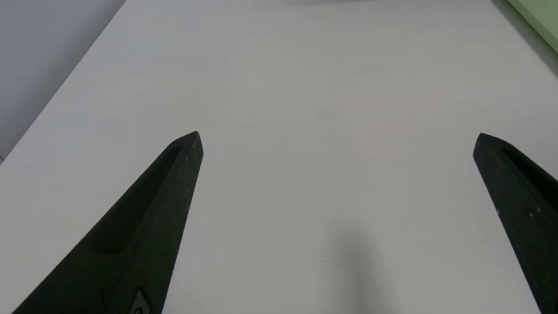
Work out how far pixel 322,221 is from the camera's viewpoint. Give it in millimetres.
It's 210 mm away.
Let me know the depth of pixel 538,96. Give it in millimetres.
The camera is 252 mm from pixel 538,96.
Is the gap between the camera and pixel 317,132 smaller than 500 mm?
Yes
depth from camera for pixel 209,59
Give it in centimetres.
Approximately 35.3 cm.
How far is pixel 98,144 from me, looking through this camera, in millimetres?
I'd say 289 mm.
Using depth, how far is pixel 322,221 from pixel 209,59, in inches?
About 8.3 in, straight-line.
